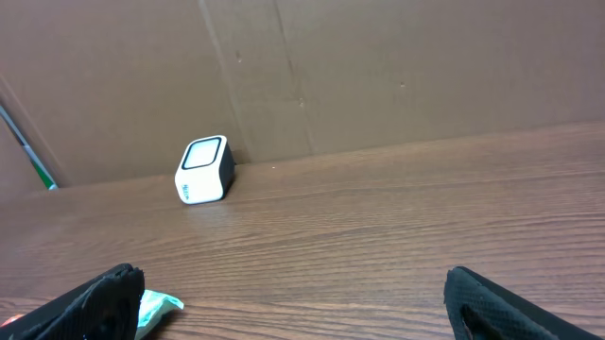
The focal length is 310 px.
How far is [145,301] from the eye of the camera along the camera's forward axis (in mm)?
326

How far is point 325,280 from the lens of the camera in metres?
0.336

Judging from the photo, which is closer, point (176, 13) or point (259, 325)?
point (259, 325)

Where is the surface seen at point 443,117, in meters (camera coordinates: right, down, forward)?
(0.266, -0.095, 0.564)

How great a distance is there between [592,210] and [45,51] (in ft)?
3.401

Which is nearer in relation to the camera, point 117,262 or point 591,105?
point 117,262

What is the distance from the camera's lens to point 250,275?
372 millimetres

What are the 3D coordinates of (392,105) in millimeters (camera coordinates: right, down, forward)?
(174, -119, 575)

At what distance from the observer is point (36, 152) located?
900 mm

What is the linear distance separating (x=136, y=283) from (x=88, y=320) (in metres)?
0.021

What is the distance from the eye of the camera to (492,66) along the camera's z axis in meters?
0.506

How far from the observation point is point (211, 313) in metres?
0.333

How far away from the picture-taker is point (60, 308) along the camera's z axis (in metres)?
0.065

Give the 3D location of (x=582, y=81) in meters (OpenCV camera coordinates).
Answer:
(0.454, -0.140, 0.488)

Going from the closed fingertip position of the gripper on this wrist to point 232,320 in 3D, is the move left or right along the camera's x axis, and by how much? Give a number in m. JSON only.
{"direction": "left", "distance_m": 0.070}

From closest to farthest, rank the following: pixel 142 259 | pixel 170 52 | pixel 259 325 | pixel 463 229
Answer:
pixel 259 325, pixel 463 229, pixel 142 259, pixel 170 52

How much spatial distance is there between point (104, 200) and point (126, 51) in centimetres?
34.2

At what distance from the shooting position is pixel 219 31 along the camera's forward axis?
1.912 ft

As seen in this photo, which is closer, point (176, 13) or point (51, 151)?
point (176, 13)

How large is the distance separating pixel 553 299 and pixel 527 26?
16.44 inches

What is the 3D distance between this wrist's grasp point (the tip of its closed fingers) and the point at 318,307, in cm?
23.8

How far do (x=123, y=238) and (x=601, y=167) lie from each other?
719 millimetres

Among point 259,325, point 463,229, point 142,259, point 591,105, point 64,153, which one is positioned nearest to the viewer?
point 259,325

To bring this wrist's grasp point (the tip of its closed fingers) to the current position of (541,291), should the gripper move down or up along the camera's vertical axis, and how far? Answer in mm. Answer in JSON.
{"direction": "down", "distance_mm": 72}

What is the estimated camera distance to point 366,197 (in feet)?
1.518

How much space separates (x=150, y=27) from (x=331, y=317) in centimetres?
62.7

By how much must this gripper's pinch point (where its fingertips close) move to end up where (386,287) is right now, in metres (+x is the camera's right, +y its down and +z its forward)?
(0.087, 0.085, 0.214)
